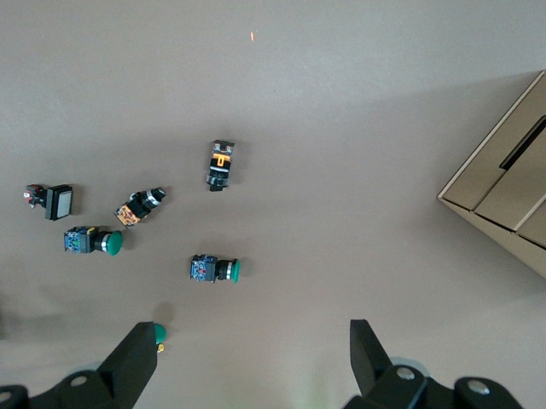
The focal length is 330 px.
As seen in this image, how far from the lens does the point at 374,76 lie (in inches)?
19.24

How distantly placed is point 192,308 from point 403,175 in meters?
0.43

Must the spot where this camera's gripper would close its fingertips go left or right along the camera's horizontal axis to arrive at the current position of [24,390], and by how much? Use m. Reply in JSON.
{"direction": "left", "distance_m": 0.065}

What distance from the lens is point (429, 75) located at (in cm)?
49.2

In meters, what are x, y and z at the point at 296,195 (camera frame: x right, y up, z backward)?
(0.035, 0.017, -0.536)

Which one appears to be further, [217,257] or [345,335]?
[345,335]

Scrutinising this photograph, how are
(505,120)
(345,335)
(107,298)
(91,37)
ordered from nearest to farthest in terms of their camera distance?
(91,37), (505,120), (107,298), (345,335)

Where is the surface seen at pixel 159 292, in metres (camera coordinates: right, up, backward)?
(-0.201, -0.152, -0.575)

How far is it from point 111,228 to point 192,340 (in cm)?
25.0

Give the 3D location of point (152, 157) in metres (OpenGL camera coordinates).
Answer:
(-0.189, 0.075, -0.507)

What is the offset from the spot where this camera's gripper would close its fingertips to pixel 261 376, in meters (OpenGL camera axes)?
(-0.016, -0.272, -0.475)

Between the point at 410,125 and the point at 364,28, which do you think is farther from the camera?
the point at 410,125

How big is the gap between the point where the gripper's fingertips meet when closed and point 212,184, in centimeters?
35.4

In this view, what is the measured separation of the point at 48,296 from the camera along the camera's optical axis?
0.57 m

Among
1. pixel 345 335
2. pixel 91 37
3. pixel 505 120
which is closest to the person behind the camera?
pixel 91 37

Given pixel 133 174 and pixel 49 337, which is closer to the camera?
pixel 133 174

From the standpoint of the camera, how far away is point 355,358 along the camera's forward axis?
13.7 centimetres

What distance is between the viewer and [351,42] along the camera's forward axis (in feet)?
1.55

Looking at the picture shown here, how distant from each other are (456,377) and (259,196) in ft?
1.80

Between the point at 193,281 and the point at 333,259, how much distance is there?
246 mm

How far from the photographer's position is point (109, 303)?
0.58 meters

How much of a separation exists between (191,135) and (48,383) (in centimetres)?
55.0

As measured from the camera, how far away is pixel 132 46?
1.515 ft

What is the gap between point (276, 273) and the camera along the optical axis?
57.5cm

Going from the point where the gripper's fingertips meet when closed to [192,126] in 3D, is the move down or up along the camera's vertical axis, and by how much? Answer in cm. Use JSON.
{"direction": "up", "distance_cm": 17.9}

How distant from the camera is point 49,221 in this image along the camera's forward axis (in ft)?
1.73

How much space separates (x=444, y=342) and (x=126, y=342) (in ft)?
2.20
